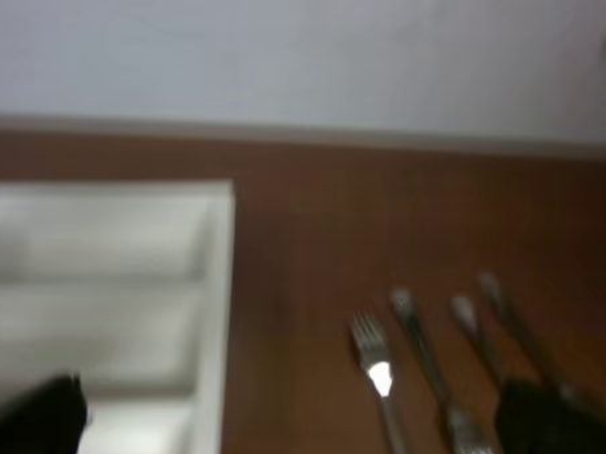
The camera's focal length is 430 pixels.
Relative to the TCP, is the fork at (x=374, y=353) off to the right? Write 1 for yes and 0 for no.
1
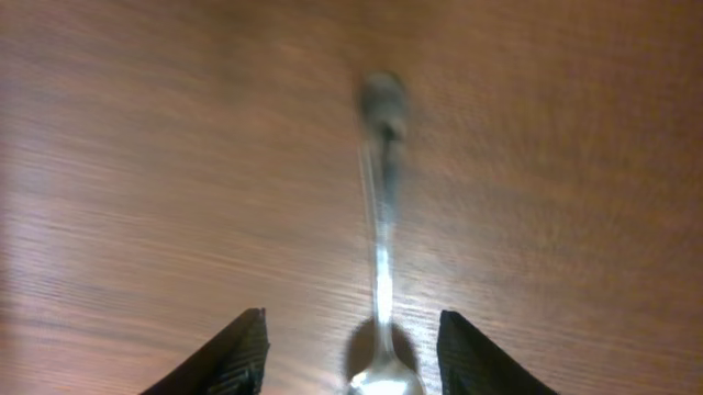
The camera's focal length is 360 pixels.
Relative to the TCP, is the spoon at (x=389, y=379) off to the right? Write 1 for yes and 0 for no.
1
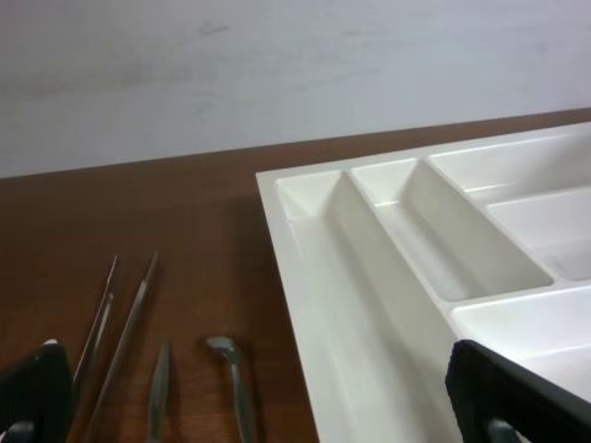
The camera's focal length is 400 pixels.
Relative to the TCP, is the tray at (x=475, y=239) off to the right? Write 1 for yes and 0 for no.
1
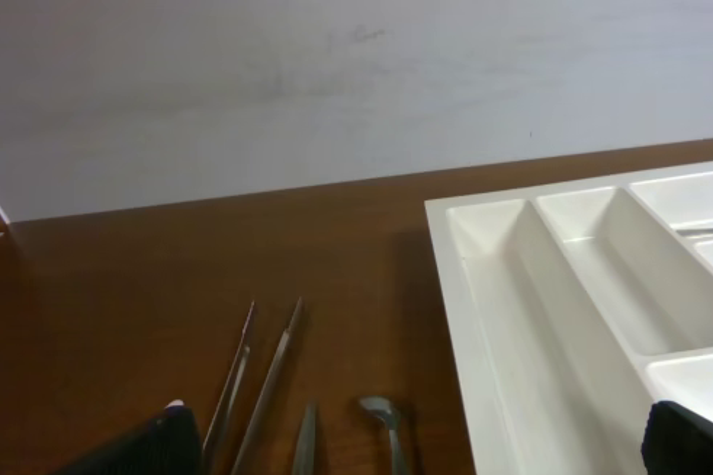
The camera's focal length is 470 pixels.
Relative to the TCP, is the tray at (x=606, y=324) off to the right? Write 1 for yes and 0 for no.
1
